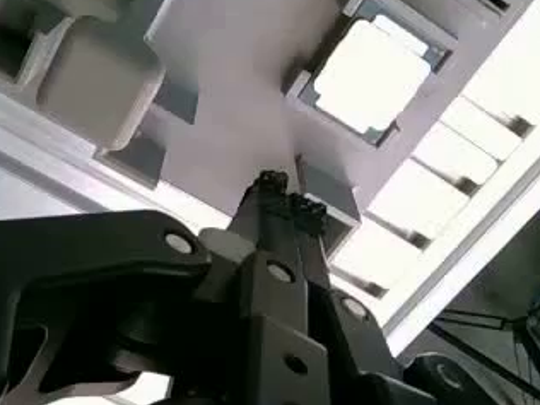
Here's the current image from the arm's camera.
**what is distance of the spot at pixel (x=287, y=79) to the camera
Use centimetres.**
33.7

**what is distance of the spot at pixel (x=223, y=275) to the camera
Use centimetres.**
12.0

**what is distance of the spot at pixel (x=204, y=2) to the camera
Use centimetres.**
32.0

